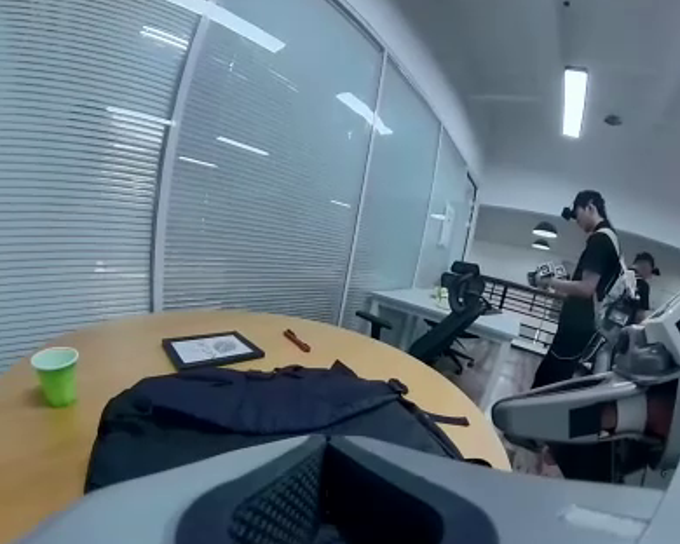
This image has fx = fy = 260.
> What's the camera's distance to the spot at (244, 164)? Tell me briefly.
About 982 mm from the camera.
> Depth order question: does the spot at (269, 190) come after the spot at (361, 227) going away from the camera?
no
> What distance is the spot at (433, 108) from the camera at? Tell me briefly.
2174 mm.
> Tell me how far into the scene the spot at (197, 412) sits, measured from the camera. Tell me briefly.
278 mm, roughly.
